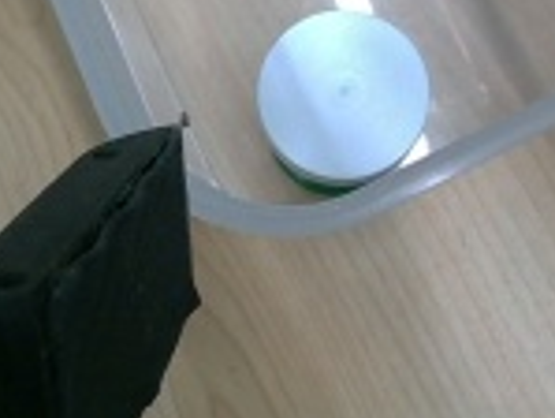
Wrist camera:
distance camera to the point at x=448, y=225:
239 millimetres.
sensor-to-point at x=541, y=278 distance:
237 millimetres.
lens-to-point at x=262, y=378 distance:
238 millimetres.
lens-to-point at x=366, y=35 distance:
188 millimetres.
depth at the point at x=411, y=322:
237 millimetres.
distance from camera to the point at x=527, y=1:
243 millimetres.
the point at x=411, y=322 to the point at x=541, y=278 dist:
41 millimetres.
